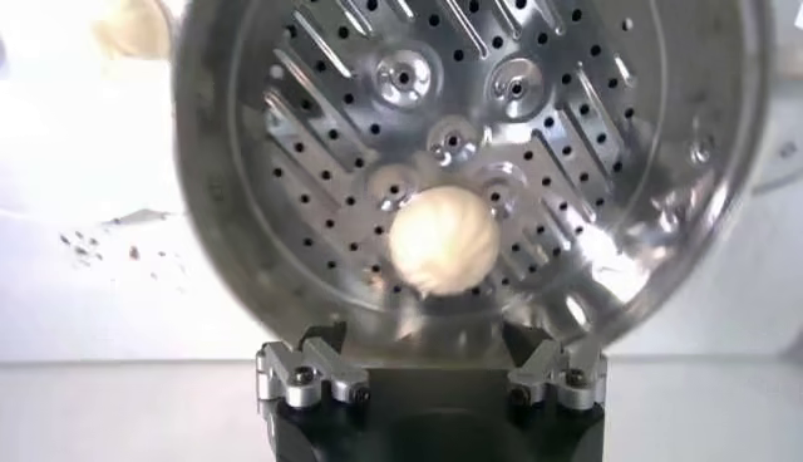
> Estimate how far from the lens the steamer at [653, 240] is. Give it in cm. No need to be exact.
26 centimetres
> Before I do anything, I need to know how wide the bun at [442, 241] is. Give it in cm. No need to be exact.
8 centimetres
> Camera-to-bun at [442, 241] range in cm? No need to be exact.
26 centimetres
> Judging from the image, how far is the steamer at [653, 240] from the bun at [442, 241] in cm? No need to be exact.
14 centimetres
